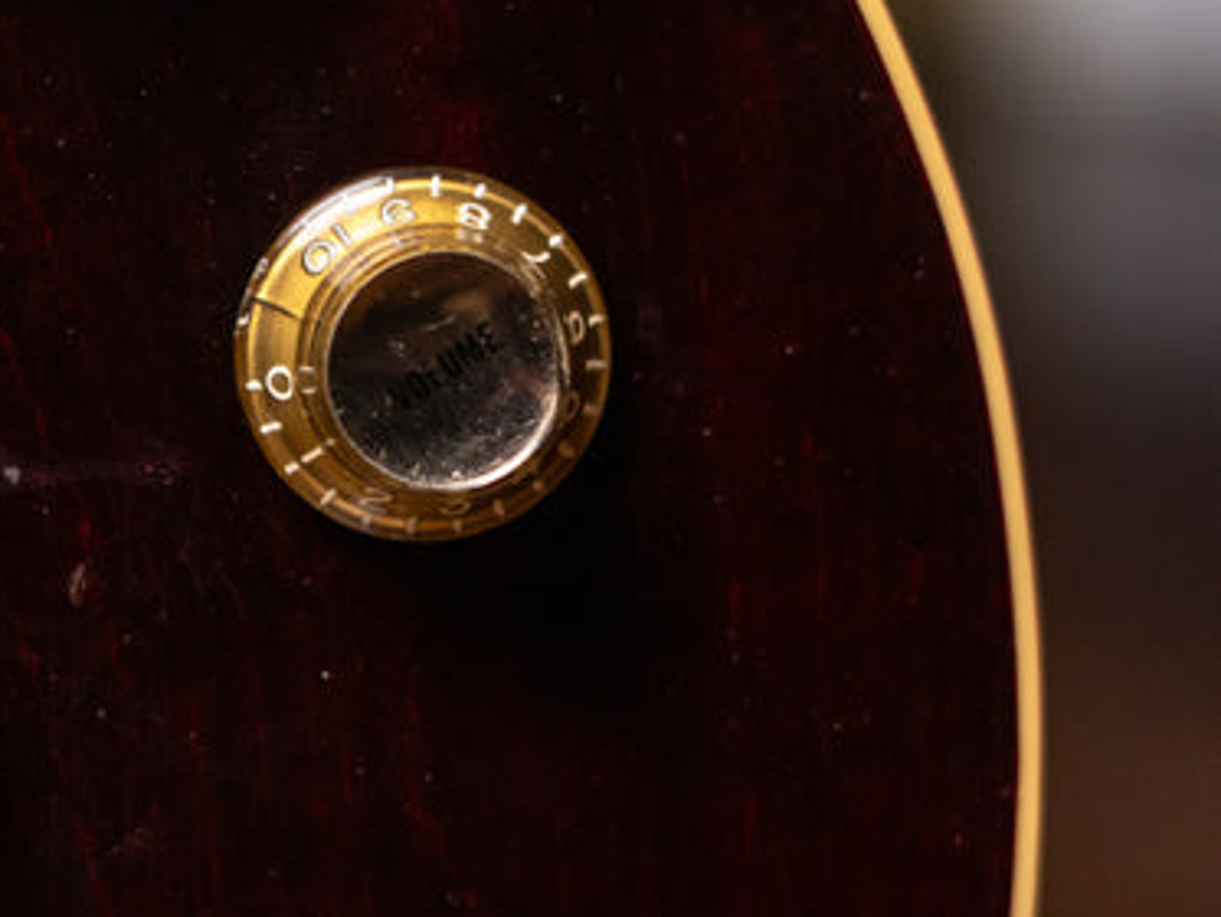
The camera depth at the spot at pixel (93, 797) is 279 mm.
The image puts the spot at pixel (18, 587) at a depth of 276 mm.
The image puts the knob with numbers at (423, 355) at a depth of 266 mm.
The 3D distance between the knob with numbers at (423, 355) and the spot at pixel (731, 211) comes to 27 mm.
From the viewpoint of this photo, the spot at pixel (698, 60) is 272 mm away.
The spot at pixel (18, 587) lies at a distance from the spot at pixel (698, 60) of about 63 mm.
Seen from the camera, the spot at pixel (731, 211) lies at a depth of 273 mm.
